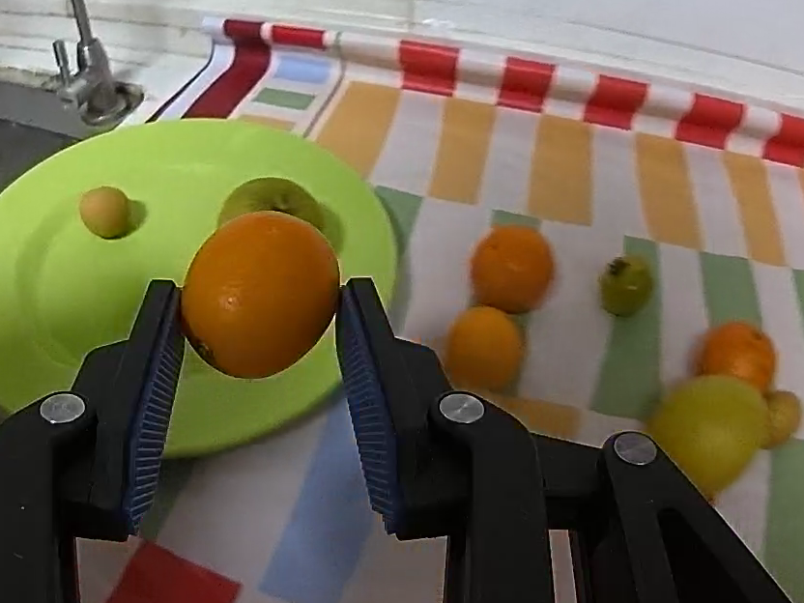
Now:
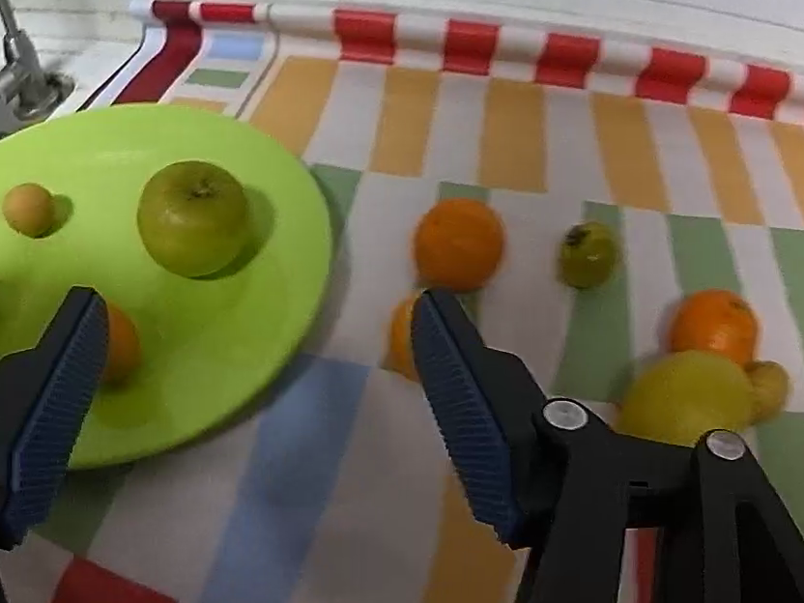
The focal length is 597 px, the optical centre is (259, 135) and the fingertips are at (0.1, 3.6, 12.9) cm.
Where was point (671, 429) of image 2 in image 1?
[689, 447]
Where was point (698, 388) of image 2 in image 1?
[718, 412]
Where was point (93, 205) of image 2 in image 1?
[166, 211]
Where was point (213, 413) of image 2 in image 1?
[280, 410]
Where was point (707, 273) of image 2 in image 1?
[733, 308]
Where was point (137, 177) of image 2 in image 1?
[215, 188]
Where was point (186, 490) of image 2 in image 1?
[251, 482]
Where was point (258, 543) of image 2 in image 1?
[319, 532]
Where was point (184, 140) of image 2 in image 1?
[256, 156]
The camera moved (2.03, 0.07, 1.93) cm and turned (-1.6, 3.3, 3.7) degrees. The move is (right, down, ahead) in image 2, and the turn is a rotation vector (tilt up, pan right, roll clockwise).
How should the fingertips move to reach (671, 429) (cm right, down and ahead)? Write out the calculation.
Match in image 1: (689, 447)
Lens distortion: too large to triangulate
Depth by eye ≈ 13.9 cm
Right of the camera ≈ 13.2 cm
Down from the camera ≈ 9.4 cm
Offset = (right, down, depth) − fingertips = (13.2, 9.4, 13.9) − (0.1, 3.6, 12.9) = (13.1, 5.8, 1.0) cm
Between the fingers? no
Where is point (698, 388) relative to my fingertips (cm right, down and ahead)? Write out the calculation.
Match in image 1: (718, 412)
Lens distortion: too large to triangulate
Depth by eye ≈ 14.0 cm
Right of the camera ≈ 14.1 cm
Down from the camera ≈ 8.2 cm
Offset = (right, down, depth) − fingertips = (14.1, 8.2, 14.0) − (0.1, 3.6, 12.9) = (14.0, 4.6, 1.1) cm
Between the fingers? no
